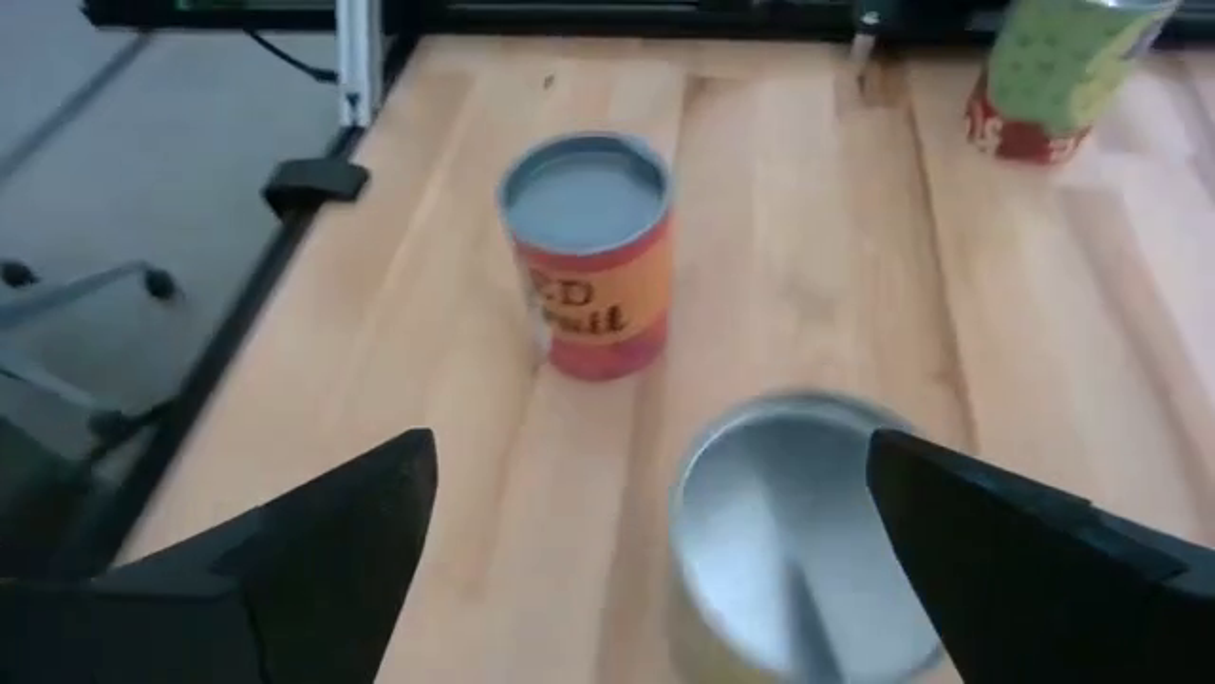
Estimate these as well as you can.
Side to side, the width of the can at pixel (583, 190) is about 5.6 centimetres.
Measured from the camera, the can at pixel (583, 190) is 22.8 centimetres away.
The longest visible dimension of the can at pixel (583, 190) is 10.1 centimetres.
